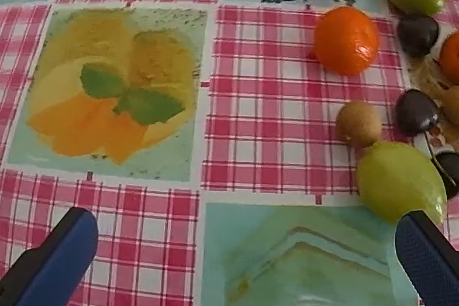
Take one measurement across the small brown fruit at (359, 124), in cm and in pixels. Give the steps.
True size ~ 2.4 cm
Endpoints: (336, 130), (380, 119)
Size in the image = sqrt((380 - 336)**2 + (130 - 119)**2) = 45 px
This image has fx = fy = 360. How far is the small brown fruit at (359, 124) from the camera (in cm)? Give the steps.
Depth = focal length * true size / size in the image = 360 * 2.4 / 45 = 19.2 cm
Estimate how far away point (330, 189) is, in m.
0.186
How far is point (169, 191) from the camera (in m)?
0.183
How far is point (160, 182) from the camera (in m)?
0.184
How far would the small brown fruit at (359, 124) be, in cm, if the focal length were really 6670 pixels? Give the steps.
Depth = focal length * true size / size in the image = 6670 * 2.4 / 45 = 355.7 cm
